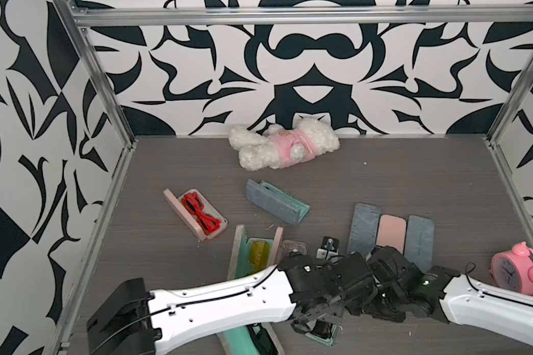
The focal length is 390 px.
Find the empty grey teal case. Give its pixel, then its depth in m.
(269, 196), 0.991 m
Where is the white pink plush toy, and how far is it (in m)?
(278, 145), 1.079 m
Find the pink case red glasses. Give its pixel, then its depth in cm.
(206, 222), 100.7 cm
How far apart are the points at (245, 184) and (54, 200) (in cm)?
44.9
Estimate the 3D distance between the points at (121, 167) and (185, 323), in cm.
90.9
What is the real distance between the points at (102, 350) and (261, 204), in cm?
59.7
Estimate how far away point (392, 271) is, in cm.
67.0
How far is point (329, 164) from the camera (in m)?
1.143
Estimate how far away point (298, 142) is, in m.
1.089
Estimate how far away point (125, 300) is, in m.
0.433
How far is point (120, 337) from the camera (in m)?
0.407
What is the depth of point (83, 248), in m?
1.028
